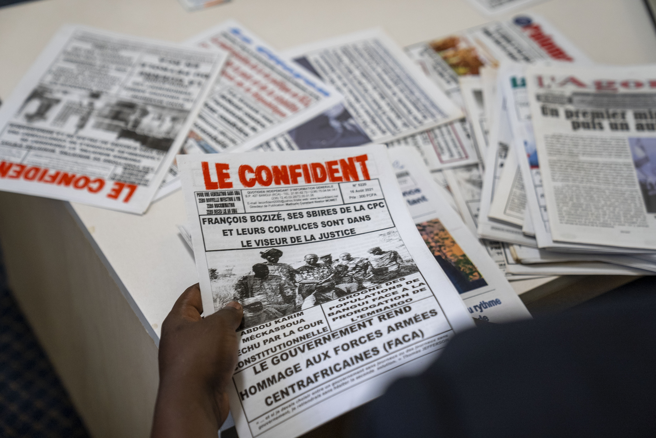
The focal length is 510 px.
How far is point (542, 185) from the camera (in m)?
0.584
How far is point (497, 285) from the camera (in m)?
0.523
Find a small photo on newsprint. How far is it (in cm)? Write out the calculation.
Pixel: (307, 273)
Edges: (212, 291), (407, 254)
Span in pixels = sqrt((407 - 212)^2 + (291 - 254)^2) = 198 px
True span ≈ 17.7 cm
Depth = focal length * true span / span in pixels = 510 * 17.7 / 198 = 45.6 cm
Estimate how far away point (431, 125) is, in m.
0.668
